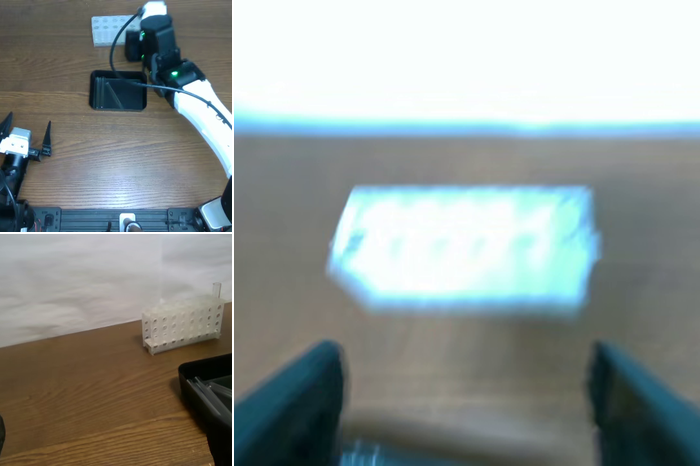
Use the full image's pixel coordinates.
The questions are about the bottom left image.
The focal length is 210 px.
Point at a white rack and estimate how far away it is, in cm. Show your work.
Position in the image: (184, 325)
Opposite edges: (142, 329), (223, 309)
Size in pixels = √((223 - 142)² + (329 - 309)²) = 83 px
Physical size ≈ 18.7 cm
Depth = focal length · physical size / size in pixels = 210 · 18.7 / 83 = 47.3 cm
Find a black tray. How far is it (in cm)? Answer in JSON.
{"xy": [225, 360], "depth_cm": 36.3}
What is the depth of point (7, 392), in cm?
42.7
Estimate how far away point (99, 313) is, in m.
0.627
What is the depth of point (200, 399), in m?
0.292
